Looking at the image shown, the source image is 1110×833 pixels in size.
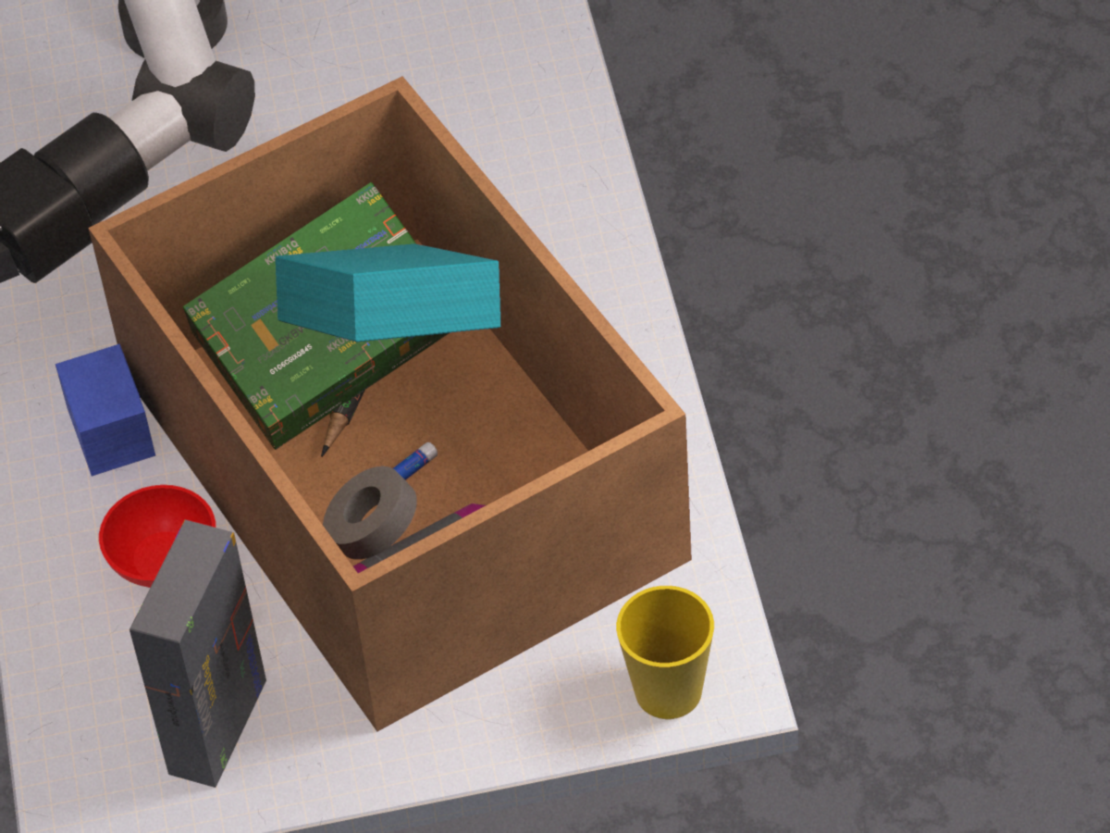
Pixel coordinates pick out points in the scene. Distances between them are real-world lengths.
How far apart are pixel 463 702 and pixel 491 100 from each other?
56.9 centimetres

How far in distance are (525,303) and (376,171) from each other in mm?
173

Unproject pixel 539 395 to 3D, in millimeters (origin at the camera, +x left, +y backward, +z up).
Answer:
(11, -2540, 15)

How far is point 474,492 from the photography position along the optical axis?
2488 millimetres

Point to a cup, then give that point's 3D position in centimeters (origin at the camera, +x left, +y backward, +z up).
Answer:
(666,648), at (-7.7, -237.6, -16.1)

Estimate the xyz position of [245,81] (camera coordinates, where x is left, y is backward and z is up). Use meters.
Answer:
(0.235, -2.602, 0.254)

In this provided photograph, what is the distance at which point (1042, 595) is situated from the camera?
10.805ft

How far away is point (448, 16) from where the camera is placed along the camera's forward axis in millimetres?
2789

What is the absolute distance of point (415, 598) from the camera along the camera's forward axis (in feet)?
7.489

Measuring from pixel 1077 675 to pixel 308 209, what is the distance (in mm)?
1045

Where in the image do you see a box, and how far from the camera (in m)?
[199, 652], 2.250 m

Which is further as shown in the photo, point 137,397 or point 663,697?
point 137,397

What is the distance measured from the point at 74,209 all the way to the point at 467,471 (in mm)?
350

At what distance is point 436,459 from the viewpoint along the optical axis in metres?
2.508

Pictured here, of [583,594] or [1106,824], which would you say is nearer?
[583,594]

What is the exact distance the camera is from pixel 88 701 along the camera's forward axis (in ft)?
7.870

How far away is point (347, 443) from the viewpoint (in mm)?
2522

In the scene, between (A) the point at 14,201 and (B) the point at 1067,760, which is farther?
(B) the point at 1067,760

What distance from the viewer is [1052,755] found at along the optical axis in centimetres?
318.3
